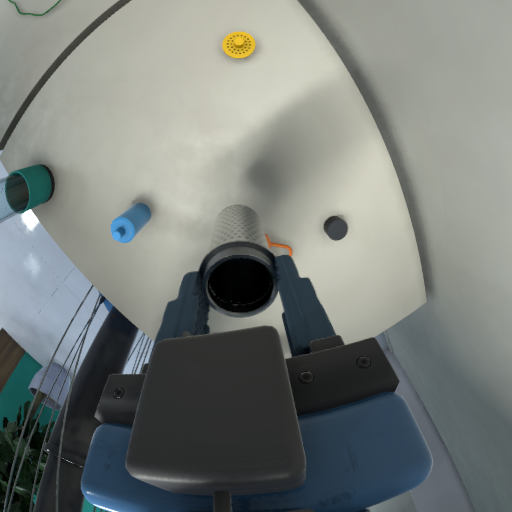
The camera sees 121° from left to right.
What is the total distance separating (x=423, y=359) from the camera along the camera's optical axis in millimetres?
875

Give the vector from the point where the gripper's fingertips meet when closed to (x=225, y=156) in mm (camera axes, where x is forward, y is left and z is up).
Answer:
(186, 36, 168)

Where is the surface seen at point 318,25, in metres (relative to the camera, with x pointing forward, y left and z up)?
(0.269, -0.107, 0.395)

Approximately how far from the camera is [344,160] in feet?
1.18

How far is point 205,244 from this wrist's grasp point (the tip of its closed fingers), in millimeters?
263

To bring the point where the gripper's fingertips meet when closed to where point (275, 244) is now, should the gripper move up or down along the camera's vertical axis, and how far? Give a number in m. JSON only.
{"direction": "up", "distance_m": 0.036}

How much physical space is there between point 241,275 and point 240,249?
63 millimetres

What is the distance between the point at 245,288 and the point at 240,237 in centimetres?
4.5

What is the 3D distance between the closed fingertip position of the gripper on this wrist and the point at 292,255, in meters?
0.28

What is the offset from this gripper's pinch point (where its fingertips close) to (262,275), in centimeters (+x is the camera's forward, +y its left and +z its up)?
(2.9, -1.5, 0.2)

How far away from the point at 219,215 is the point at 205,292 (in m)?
0.10

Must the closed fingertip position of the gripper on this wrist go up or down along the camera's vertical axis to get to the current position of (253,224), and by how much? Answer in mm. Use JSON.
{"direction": "up", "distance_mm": 42}

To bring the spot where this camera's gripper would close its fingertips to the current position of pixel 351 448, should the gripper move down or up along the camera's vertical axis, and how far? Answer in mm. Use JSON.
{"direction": "down", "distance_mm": 27}

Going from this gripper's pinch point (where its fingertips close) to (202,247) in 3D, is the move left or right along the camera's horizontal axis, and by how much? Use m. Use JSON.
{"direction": "left", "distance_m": 0.082}

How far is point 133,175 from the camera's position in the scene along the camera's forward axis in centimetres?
34.0

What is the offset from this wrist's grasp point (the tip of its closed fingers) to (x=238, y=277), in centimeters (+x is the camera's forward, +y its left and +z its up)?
(4.4, 0.4, -0.1)

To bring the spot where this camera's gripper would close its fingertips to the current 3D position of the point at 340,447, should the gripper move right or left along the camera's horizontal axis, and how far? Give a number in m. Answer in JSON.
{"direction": "right", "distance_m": 0.030}

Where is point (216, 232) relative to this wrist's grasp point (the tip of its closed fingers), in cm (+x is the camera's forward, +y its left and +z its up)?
(3.2, 2.1, 3.5)

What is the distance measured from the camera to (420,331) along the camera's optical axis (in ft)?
2.51

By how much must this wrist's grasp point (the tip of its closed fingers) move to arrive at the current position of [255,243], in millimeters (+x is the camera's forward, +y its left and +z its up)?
(-9, -10, 24)
